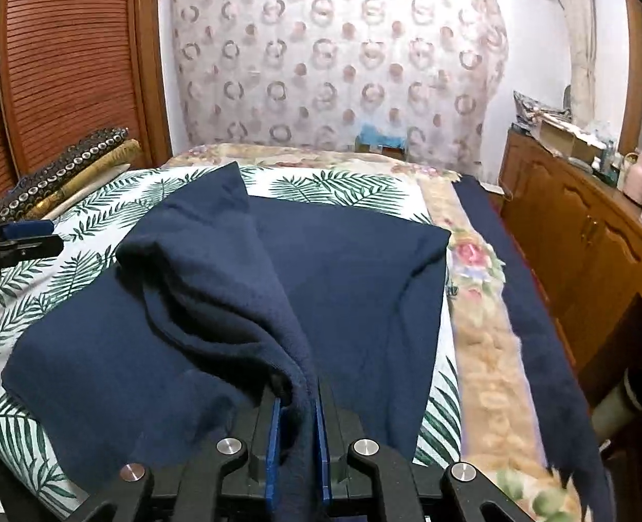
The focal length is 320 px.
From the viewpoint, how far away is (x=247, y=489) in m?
0.058

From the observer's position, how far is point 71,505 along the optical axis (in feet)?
0.290

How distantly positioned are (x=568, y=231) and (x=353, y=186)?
1.238 m

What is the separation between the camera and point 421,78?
1.715 m

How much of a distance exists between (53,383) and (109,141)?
1.581ft

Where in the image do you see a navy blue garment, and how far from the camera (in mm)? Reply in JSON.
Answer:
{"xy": [353, 289], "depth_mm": 230}

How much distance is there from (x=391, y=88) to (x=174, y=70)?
4.935 ft

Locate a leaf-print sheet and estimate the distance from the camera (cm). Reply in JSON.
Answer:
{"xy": [326, 184], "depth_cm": 45.7}

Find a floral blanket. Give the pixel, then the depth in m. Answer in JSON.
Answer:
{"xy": [481, 315], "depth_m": 0.602}

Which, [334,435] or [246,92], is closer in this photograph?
[334,435]

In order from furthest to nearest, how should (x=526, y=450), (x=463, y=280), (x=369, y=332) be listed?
(x=463, y=280) > (x=526, y=450) > (x=369, y=332)

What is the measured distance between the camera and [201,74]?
74.92 inches

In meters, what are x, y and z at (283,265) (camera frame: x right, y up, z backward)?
(-0.028, -0.003, -0.245)

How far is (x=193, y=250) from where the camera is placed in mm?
200

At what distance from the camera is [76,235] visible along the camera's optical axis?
33.0 centimetres

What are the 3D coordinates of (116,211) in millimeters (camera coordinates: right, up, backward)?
(-276, 78, -380)

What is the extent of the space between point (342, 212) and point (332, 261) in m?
0.093

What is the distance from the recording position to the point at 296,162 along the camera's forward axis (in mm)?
1355

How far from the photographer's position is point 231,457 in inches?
2.55

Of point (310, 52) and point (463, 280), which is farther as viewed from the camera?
point (310, 52)
